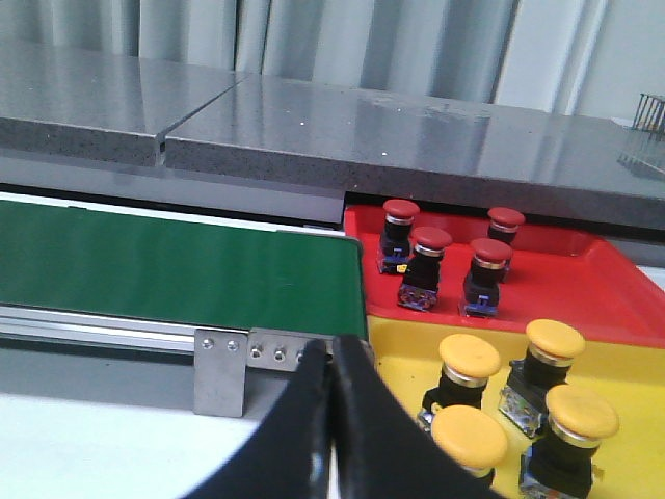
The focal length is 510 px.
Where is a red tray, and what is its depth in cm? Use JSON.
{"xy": [568, 276], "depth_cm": 60.2}
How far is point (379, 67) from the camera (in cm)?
120.8
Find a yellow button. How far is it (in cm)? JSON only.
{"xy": [464, 431], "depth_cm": 25.8}
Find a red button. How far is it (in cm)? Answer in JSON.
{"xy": [432, 238], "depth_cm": 46.8}
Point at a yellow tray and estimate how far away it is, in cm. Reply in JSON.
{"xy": [624, 373], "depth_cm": 43.2}
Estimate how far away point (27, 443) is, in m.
0.311
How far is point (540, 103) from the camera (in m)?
1.187
